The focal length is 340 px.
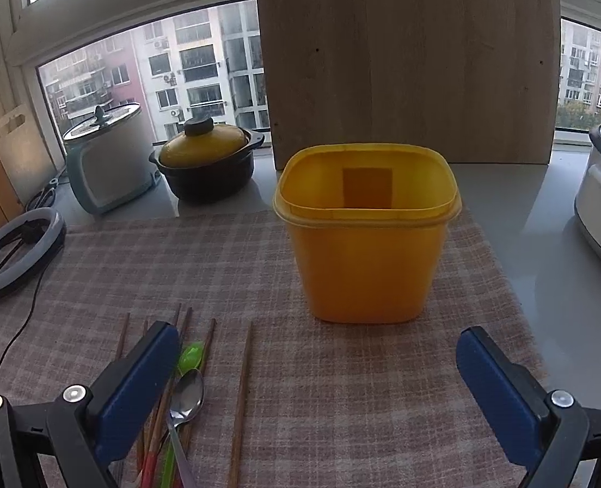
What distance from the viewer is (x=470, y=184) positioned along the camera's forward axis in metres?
0.497

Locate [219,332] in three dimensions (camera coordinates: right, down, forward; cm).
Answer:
(-8.4, 9.1, 33.1)

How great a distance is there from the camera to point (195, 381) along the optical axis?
0.275m

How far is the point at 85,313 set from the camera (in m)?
0.360

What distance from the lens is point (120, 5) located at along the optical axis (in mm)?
441

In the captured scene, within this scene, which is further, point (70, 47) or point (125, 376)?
point (70, 47)

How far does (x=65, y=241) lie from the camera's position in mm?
484

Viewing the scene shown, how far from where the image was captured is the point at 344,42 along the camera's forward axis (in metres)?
0.456

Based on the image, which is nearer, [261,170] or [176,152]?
[176,152]

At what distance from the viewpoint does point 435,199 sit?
0.928 ft

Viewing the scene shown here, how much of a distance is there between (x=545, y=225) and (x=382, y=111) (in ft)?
1.055

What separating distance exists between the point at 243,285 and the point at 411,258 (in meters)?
0.203

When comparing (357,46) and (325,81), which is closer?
(357,46)

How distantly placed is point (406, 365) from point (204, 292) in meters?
0.234

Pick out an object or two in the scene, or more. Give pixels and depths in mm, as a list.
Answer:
- metal spoon [186, 398]: 263 mm

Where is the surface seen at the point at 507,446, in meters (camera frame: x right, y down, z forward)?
(0.055, 0.056, 0.066)

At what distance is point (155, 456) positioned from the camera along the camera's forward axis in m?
0.224

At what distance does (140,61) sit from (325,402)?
0.722 m
